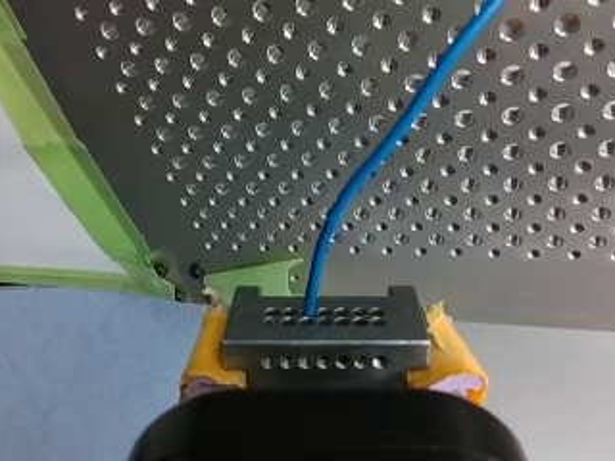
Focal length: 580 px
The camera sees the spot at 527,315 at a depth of 35.5 cm.
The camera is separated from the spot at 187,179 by 34.3 cm.
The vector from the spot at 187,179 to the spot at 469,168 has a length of 16.2 cm.
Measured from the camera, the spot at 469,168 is 28.3 cm away.
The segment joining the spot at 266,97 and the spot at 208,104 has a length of 3.3 cm.
